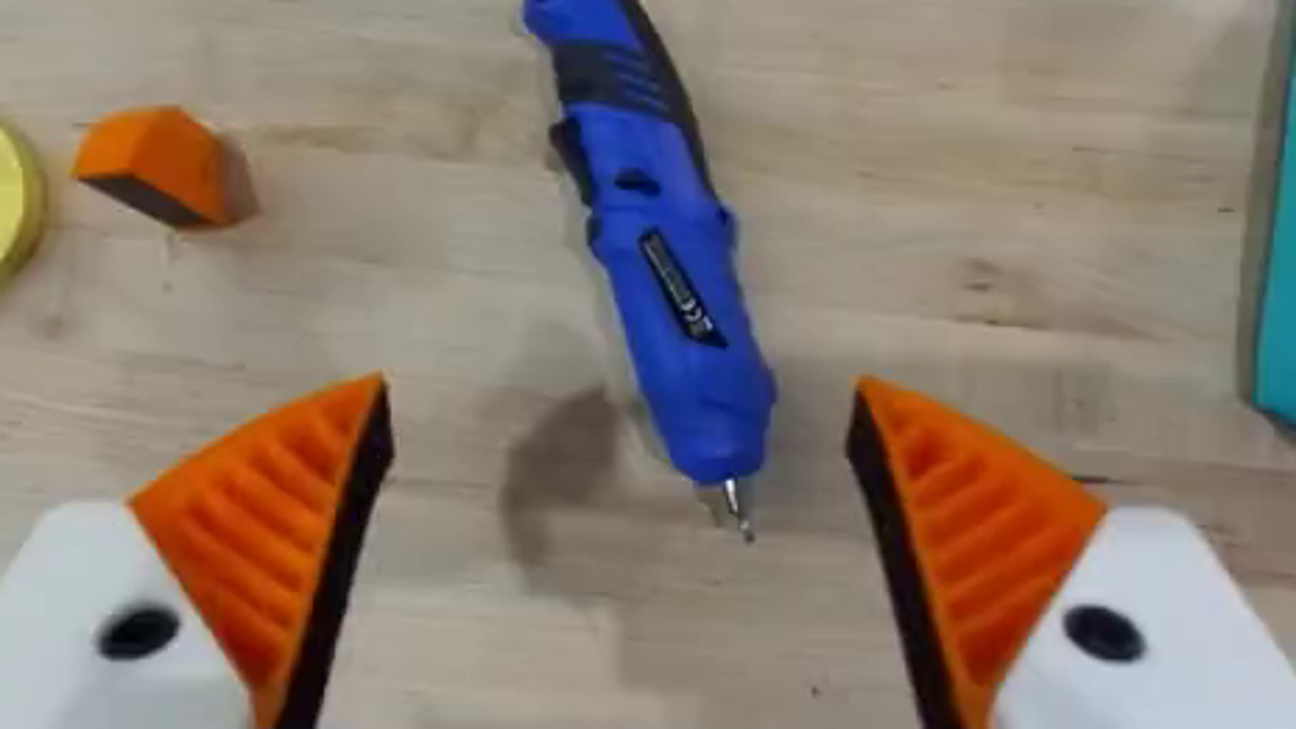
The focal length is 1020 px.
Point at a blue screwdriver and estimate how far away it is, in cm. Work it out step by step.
Location: (627, 143)
Edge pixels: (606, 276), (735, 230)
Size in the image = √((735 - 606)² + (276 - 230)²) = 137 px
Physical size ≈ 5.2 cm
Depth = focal length × physical size / size in the image = 1020 × 5.2 / 137 = 38.7 cm
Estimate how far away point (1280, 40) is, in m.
0.420
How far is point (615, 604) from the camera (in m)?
0.402
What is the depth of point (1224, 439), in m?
0.404
